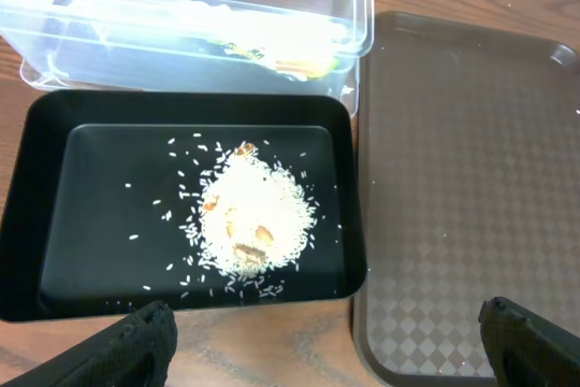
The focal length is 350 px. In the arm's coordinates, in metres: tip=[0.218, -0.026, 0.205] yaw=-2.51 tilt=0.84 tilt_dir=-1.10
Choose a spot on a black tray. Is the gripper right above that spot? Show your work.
Black tray: at (71, 270)
Where the gripper would land: (279, 326)
Gap right in the image ≈ -0.171 m
Gap up in the image ≈ 0.040 m
Image right, in the arm's axes = (cos(yaw), sin(yaw)) = (cos(-2.51), sin(-2.51)) = (-0.807, -0.590)
Image up, in the arm's axes = (-sin(yaw), cos(yaw)) = (0.590, -0.807)
Move = gap right × image right + gap up × image up = -0.171 × (-0.807, -0.590) + 0.040 × (0.590, -0.807) = (0.162, 0.069) m
New position = tip + move = (0.218, -0.026) + (0.162, 0.069) = (0.380, 0.043) m
Distance to move = √(0.162² + 0.069²) = 0.176 m
Lined up (within 0.02 m)? 0.176 ≥ 0.02, so no
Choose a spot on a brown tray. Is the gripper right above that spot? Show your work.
Brown tray: at (496, 213)
Where the gripper would land: (279, 326)
Gap right in the image ≈ 0.219 m
Gap up in the image ≈ 0.111 m
Image right, in the arm's axes = (cos(yaw), sin(yaw)) = (cos(-2.51), sin(-2.51)) = (-0.807, -0.590)
Image up, in the arm's axes = (-sin(yaw), cos(yaw)) = (0.590, -0.807)
Move = gap right × image right + gap up × image up = 0.219 × (-0.807, -0.590) + 0.111 × (0.590, -0.807) = (-0.111, -0.219) m
New position = tip + move = (0.218, -0.026) + (-0.111, -0.219) = (0.107, -0.245) m
Distance to move = √((-0.111)² + (-0.219)²) = 0.246 m
Lined up (within 0.02 m)? 0.246 ≥ 0.02, so no
